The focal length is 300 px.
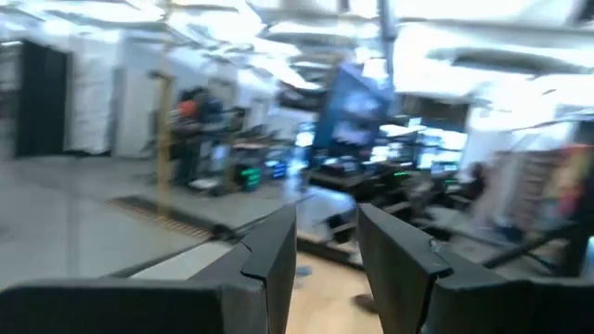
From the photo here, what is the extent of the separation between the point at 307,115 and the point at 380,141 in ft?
12.65

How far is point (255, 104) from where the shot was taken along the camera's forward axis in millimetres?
5218

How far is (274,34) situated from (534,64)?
12.462 feet

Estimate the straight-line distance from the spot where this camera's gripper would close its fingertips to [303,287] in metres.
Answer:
0.55

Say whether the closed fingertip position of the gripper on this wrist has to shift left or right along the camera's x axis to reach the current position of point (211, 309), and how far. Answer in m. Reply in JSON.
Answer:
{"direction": "left", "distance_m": 0.021}

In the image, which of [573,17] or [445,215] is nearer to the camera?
[445,215]

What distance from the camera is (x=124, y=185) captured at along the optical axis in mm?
4112

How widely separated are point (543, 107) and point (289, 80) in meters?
3.78

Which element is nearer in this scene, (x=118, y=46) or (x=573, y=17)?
(x=573, y=17)

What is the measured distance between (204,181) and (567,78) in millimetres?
5336

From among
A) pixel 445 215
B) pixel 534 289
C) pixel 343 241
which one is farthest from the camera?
pixel 445 215

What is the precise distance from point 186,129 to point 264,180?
1.66 m

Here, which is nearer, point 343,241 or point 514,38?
point 343,241

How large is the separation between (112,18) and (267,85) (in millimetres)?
2525

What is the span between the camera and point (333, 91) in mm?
1389

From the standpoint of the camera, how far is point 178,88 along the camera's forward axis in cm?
501.3

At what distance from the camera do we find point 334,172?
1.43 m

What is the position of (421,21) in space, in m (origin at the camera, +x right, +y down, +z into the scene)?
(1.726, -2.092, 4.209)

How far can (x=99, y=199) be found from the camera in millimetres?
3387

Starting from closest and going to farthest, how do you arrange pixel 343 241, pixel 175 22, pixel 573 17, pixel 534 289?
pixel 534 289, pixel 343 241, pixel 573 17, pixel 175 22

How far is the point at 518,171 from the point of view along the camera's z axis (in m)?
3.87

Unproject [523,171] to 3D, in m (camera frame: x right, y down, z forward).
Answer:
(2.857, 0.014, 3.790)

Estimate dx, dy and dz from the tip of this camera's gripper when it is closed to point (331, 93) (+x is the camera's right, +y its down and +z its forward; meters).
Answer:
(0.139, -0.373, 1.276)

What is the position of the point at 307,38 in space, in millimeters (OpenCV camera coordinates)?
(129, -2073, 4725)

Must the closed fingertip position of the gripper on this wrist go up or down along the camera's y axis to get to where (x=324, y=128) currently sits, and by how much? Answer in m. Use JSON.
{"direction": "up", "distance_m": 0.217}

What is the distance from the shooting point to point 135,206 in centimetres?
341.3

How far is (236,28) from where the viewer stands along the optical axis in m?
4.82
